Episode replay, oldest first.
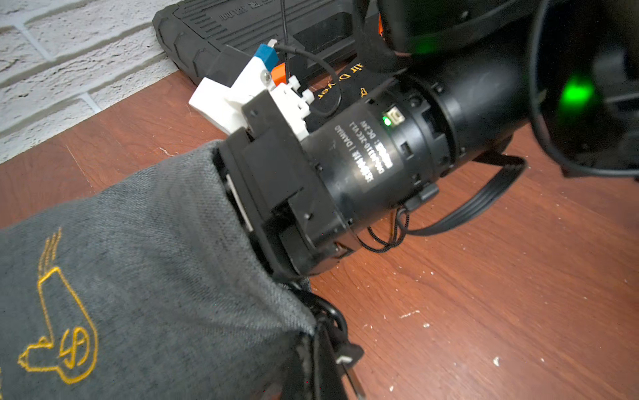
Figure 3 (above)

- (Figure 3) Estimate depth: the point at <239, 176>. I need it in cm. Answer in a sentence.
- The camera sees the point at <239, 176> at a depth of 9.2cm.
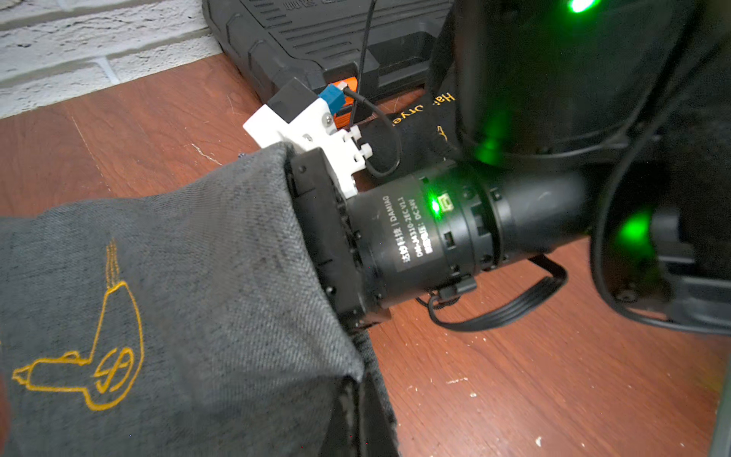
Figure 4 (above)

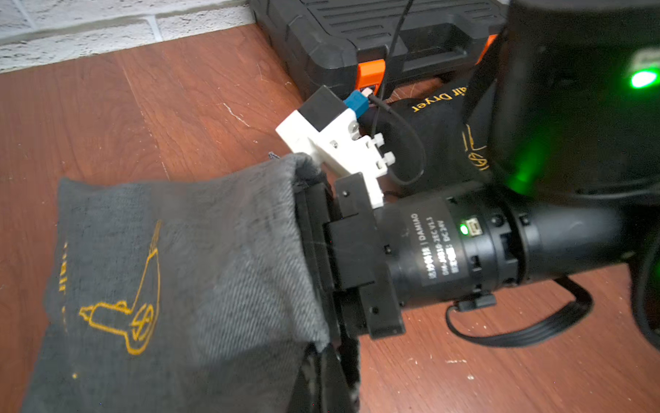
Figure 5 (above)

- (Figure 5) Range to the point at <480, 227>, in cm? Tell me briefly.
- The point at <480, 227> sits 11.0cm from the camera.
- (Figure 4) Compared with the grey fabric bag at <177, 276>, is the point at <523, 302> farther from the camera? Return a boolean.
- false
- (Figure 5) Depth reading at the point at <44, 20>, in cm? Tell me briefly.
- The point at <44, 20> sits 31.4cm from the camera.
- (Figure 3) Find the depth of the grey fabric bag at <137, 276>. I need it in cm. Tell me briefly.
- The depth of the grey fabric bag at <137, 276> is 12.0cm.
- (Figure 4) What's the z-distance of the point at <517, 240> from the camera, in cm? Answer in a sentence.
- The distance from the camera to the point at <517, 240> is 10.2cm.
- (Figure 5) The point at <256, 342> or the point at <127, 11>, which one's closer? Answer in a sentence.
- Between the point at <127, 11> and the point at <256, 342>, the lens is nearest to the point at <256, 342>.
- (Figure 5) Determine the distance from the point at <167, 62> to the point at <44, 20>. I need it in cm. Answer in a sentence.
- The actual distance between the point at <167, 62> and the point at <44, 20> is close to 14.6cm.
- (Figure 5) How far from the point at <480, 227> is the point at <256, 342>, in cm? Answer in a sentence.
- The segment joining the point at <256, 342> and the point at <480, 227> has a length of 10.8cm.
